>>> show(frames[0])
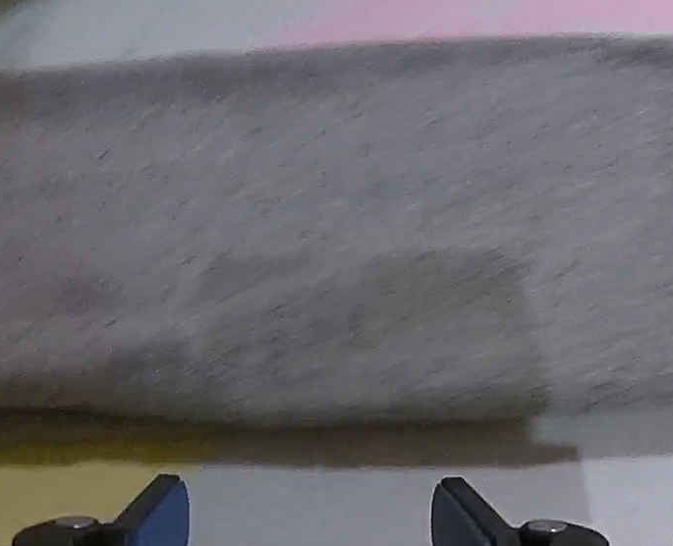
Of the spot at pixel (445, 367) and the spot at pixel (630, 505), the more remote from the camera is the spot at pixel (445, 367).
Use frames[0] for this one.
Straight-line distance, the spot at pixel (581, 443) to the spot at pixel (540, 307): 4 cm.
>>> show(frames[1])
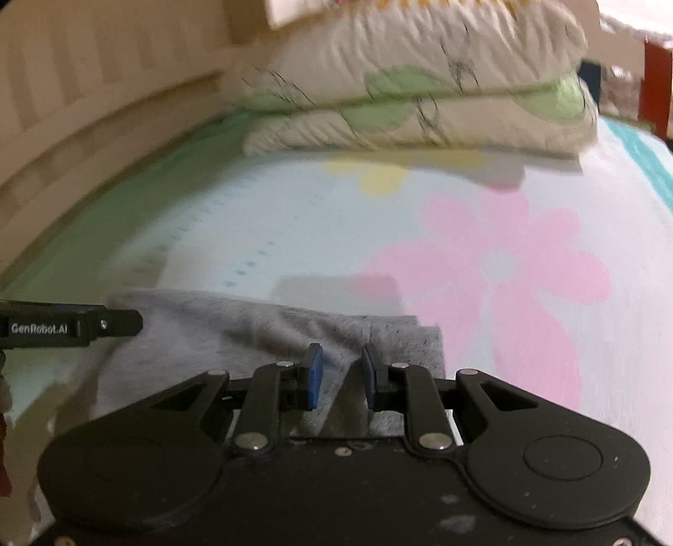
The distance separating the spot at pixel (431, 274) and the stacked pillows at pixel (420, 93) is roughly 29 cm.
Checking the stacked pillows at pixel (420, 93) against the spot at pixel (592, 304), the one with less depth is the spot at pixel (592, 304).
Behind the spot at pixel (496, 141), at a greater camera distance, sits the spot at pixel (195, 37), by 32 cm.
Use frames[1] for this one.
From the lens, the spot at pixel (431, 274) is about 30 cm away.
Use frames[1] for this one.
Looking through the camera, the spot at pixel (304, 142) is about 53 cm away.
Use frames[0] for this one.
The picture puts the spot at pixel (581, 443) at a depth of 17 cm.
